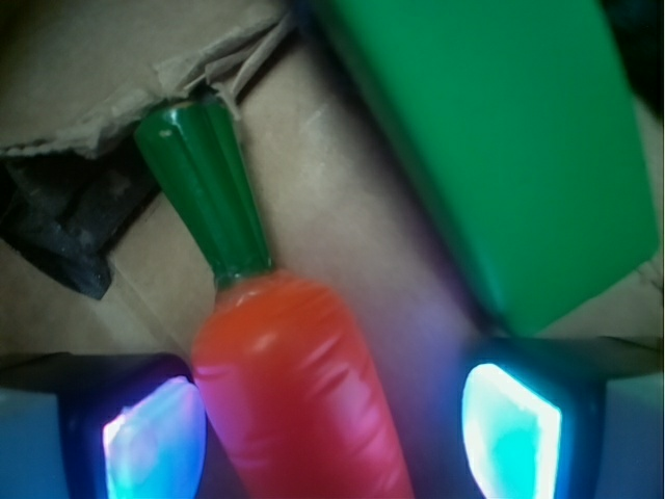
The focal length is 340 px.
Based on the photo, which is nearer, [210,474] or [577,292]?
[577,292]

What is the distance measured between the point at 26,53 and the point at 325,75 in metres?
0.081

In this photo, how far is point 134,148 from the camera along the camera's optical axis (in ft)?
0.229

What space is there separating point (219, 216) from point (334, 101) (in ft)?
0.107

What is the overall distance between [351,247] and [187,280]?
3.8cm

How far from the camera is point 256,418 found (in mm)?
55

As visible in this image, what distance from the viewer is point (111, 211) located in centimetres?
7.4

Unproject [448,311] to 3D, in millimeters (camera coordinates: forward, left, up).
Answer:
(67, -26, -11)

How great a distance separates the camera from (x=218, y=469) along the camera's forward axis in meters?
0.076

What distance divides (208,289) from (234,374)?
2.7cm

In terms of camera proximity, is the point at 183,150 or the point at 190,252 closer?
the point at 183,150

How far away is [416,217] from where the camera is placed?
0.220 ft

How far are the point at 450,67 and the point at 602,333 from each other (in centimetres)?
6.0

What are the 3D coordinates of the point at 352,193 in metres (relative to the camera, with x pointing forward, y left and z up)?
(0.069, -0.007, 0.012)

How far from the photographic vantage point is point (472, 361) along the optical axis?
0.218ft

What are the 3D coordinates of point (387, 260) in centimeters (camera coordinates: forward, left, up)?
(6.8, -1.4, -0.1)

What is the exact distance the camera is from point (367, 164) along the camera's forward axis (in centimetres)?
6.8

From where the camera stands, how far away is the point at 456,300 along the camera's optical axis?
6.6 cm

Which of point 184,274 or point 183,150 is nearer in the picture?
point 183,150

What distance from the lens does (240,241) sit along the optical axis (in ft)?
0.203

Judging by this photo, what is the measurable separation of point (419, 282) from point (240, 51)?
57 millimetres
